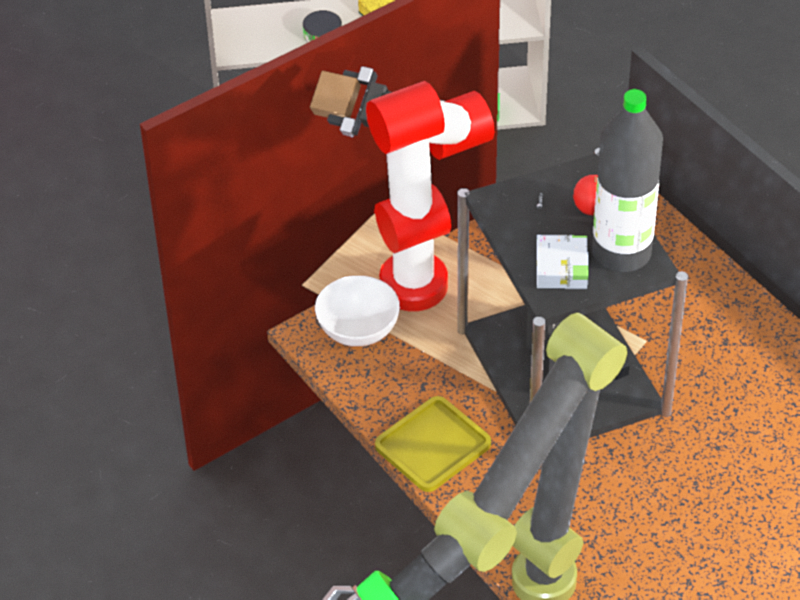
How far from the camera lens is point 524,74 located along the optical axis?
507.5 centimetres

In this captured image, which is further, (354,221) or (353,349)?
(354,221)

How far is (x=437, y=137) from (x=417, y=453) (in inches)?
19.62

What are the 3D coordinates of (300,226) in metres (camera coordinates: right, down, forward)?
(-0.182, -0.134, 4.071)

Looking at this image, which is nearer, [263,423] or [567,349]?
[567,349]

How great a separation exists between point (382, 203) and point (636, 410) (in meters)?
0.518

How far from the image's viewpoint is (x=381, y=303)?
364.6 centimetres

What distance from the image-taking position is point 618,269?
327.5cm

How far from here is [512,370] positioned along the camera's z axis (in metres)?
3.553

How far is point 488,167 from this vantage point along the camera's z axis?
4313 mm

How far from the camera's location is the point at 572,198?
337.9 cm

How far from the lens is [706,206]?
381.6 cm

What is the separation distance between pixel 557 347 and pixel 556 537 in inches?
14.04

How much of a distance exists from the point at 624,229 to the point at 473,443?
0.469m

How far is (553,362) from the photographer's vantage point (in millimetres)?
3477

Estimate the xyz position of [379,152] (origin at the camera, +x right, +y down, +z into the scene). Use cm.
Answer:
(-3.8, -27.0, 407.5)

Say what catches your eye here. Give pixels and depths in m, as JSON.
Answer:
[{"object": "tray", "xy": [433, 443], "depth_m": 3.476}, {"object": "bottle", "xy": [627, 187], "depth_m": 3.145}]

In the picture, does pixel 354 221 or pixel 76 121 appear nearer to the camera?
pixel 354 221
